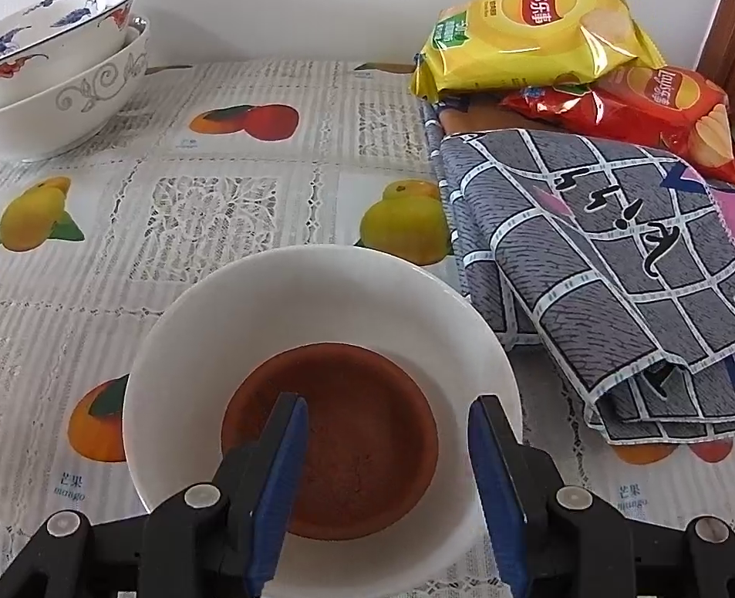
- the white bowl at pixel <324, 301> distance from viewpoint: 0.178 m
- camera depth of the folded grey checked cloth at pixel <648, 269>: 0.221 m
- deeper of the fruit-print cover at pixel <209, 201> and the surface at <340, 471>: the fruit-print cover at pixel <209, 201>
